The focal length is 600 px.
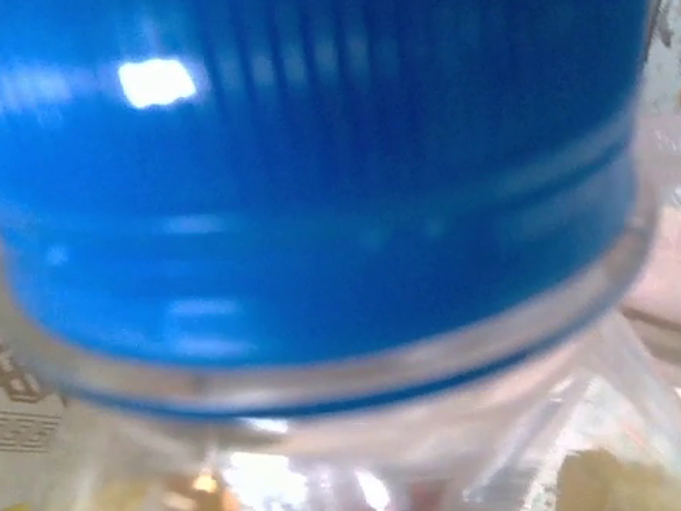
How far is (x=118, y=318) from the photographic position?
188 mm

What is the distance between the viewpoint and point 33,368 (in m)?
0.229

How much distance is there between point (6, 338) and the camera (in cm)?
22.1

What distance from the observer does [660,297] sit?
0.212 m

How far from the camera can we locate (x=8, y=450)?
228mm
